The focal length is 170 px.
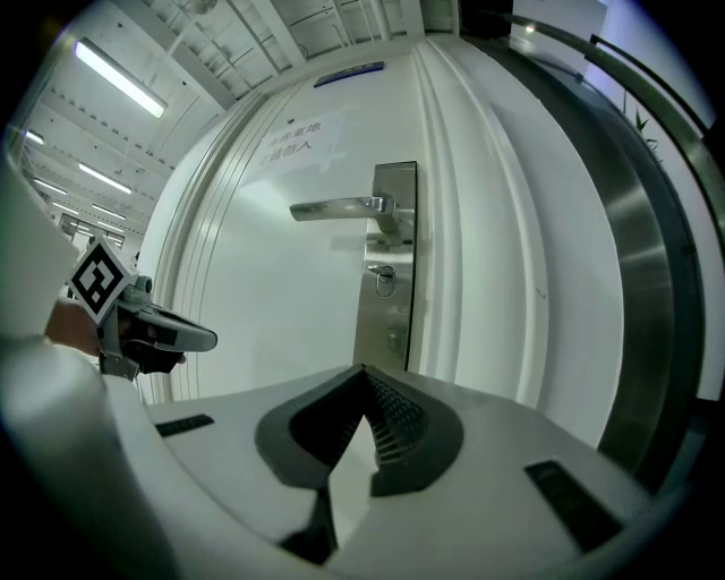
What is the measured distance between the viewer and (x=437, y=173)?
206 millimetres

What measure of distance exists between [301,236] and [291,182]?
0.150 metres

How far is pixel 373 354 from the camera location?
0.200 metres

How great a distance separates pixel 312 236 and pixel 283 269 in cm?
7.4

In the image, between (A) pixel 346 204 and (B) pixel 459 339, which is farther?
(A) pixel 346 204

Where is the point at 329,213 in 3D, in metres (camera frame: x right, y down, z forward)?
(-0.042, -0.085, 0.191)

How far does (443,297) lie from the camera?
0.572 ft

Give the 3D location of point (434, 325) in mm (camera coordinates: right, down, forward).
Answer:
(76, 44, 176)

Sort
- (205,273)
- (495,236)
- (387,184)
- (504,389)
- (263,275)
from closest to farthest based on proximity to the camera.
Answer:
1. (504,389)
2. (495,236)
3. (387,184)
4. (263,275)
5. (205,273)

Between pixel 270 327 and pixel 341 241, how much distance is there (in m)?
0.185

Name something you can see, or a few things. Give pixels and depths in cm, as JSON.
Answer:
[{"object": "small key", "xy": [384, 275], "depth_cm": 21.4}]

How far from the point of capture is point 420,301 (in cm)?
19.6

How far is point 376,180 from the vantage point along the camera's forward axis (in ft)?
0.837

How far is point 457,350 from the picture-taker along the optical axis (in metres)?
0.153

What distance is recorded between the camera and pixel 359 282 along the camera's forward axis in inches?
9.11

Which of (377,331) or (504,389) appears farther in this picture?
(377,331)

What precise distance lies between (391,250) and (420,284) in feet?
0.190

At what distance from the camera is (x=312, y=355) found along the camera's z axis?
231mm
